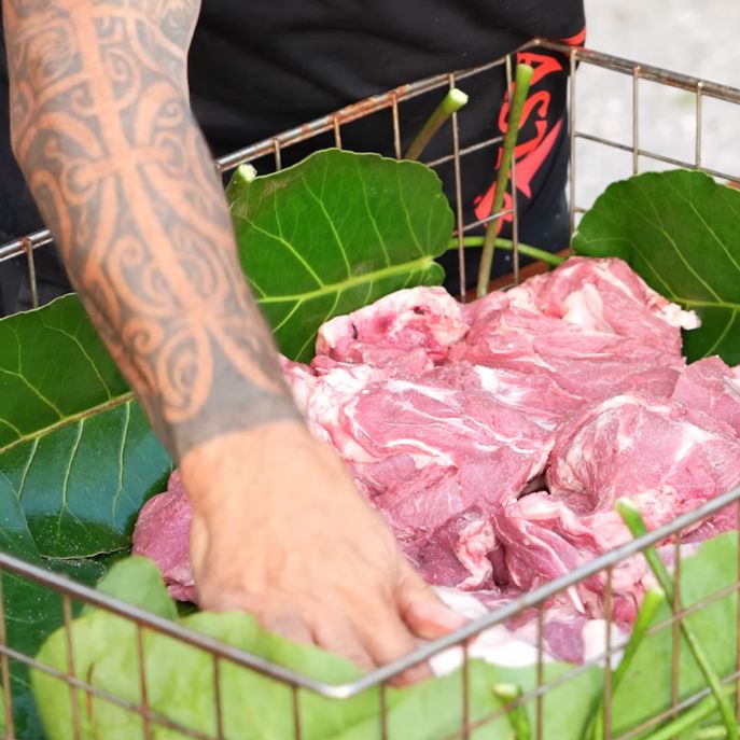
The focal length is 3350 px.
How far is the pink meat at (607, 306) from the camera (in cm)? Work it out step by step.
Endpoints: (539, 275), (698, 327)
True size ≈ 12.0 cm
Size in pixels = √((698 - 539)² + (327 - 275)²) = 167 px
Depth = focal length × true size / size in pixels = 3350 × 12.0 / 167 = 240.7 cm
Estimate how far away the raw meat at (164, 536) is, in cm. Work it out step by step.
Endpoints: (174, 470), (182, 601)
True size ≈ 8.5 cm
Size in pixels = √((182 - 174)² + (601 - 470)²) = 131 px
Depth = focal length × true size / size in pixels = 3350 × 8.5 / 131 = 217.4 cm
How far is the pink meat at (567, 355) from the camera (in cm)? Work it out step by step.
Endpoints: (457, 344), (680, 372)
True size ≈ 15.6 cm
Size in pixels = √((680 - 457)² + (372 - 344)²) = 225 px
Depth = focal length × true size / size in pixels = 3350 × 15.6 / 225 = 232.3 cm
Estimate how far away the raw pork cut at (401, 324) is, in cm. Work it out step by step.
Endpoints: (318, 329), (469, 327)
True size ≈ 10.6 cm
Size in pixels = √((469 - 318)² + (329 - 327)²) = 151 px
Depth = focal length × true size / size in pixels = 3350 × 10.6 / 151 = 235.2 cm
